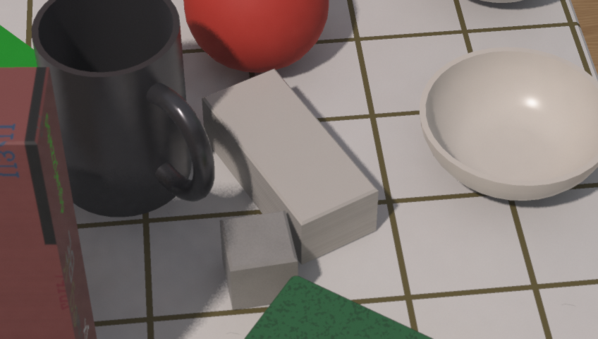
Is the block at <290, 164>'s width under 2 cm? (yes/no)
No.
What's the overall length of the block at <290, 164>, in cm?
10.0 cm.
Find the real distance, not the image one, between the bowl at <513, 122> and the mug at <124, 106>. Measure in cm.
20.8 cm.
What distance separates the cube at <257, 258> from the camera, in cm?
63.4 cm.
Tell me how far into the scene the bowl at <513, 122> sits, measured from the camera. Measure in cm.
72.8 cm.
